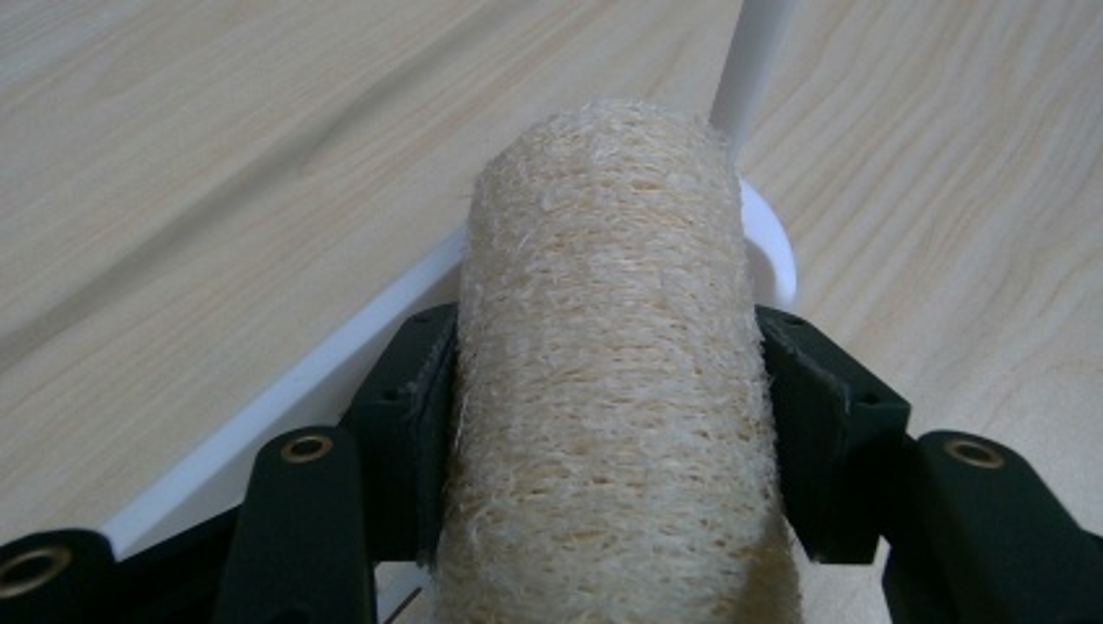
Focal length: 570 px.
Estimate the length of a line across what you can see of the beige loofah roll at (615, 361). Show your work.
Physical size ≈ 3.7 cm
Endpoints: (461, 363), (761, 360)
Size in the image = √((761 - 461)² + (363 - 360)²) = 300 px
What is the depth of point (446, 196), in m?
0.14
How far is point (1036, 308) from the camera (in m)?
0.13
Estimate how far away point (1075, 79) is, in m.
0.16
